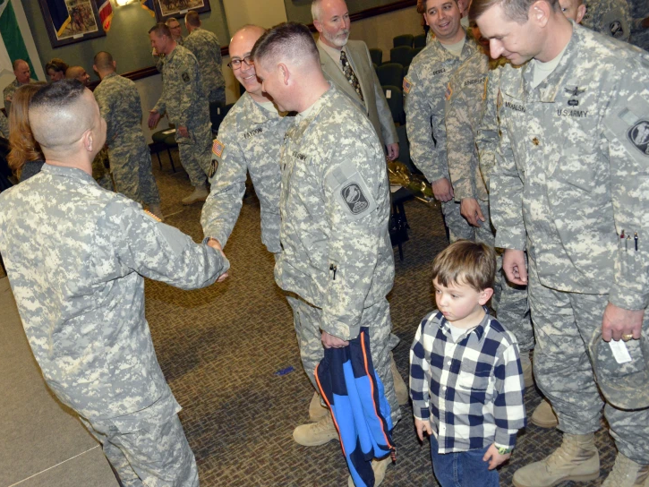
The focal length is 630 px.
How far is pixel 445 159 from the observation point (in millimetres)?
3662

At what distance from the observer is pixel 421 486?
2.62 metres

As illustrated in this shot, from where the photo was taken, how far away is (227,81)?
391 inches

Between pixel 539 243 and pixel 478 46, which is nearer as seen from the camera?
pixel 539 243

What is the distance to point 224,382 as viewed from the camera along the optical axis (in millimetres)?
3578

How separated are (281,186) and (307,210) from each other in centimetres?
27

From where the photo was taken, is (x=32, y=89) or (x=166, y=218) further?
(x=166, y=218)

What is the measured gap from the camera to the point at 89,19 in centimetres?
905

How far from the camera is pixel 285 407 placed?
128 inches

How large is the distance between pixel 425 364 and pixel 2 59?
28.3ft

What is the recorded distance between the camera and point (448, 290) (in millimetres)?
2067

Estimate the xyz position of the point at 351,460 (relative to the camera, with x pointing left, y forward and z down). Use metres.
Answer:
(-0.10, 2.43, 0.84)

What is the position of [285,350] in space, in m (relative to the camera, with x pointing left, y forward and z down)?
(0.24, 3.74, 0.64)

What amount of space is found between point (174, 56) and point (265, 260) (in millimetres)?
2928

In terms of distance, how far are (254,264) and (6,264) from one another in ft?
9.63

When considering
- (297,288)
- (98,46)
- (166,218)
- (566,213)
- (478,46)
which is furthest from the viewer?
(98,46)

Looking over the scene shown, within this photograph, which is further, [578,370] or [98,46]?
[98,46]

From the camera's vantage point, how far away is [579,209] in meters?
2.01

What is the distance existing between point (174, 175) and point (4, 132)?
6.66 feet

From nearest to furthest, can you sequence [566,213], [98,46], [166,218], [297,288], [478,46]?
[566,213] < [297,288] < [478,46] < [166,218] < [98,46]

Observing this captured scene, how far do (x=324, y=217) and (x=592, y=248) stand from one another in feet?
3.01

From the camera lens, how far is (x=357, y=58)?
392 cm

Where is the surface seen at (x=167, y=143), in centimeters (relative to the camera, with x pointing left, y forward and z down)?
(198, 793, -126)
